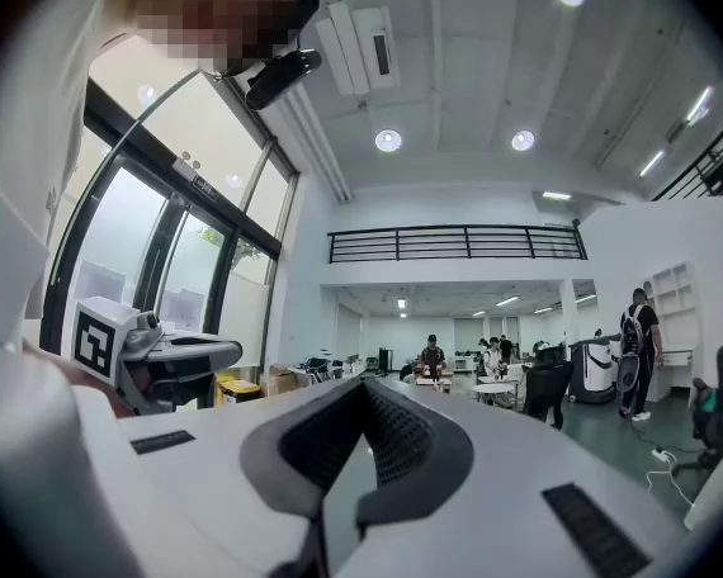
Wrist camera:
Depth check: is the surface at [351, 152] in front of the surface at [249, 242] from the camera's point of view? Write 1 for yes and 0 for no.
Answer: 0
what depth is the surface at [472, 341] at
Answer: Looks like 24.0ft.
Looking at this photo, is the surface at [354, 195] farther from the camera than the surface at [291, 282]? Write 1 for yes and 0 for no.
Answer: 1
